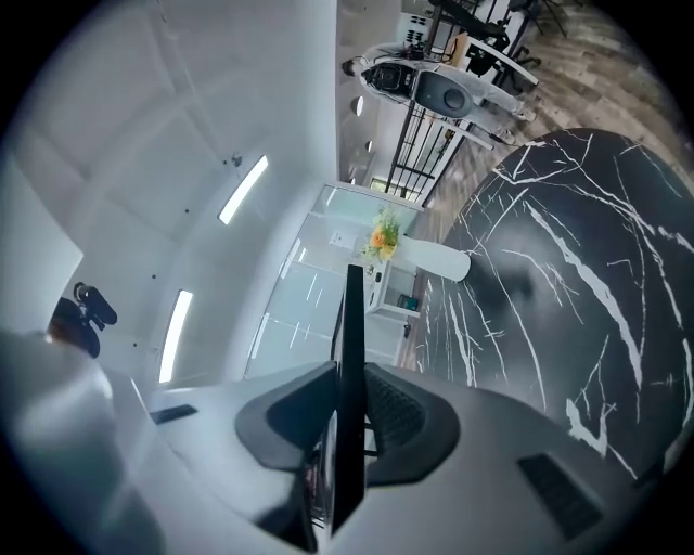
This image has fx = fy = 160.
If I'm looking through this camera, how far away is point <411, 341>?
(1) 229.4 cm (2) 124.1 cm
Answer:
1
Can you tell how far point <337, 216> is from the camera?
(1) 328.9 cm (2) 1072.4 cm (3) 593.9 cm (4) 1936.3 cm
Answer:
1
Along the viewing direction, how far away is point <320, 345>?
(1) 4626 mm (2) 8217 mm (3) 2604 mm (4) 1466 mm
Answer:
3
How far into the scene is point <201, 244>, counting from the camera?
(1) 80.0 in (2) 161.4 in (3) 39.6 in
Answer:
1
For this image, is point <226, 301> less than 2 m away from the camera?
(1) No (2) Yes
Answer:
1
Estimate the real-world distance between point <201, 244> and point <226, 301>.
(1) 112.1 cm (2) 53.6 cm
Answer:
1
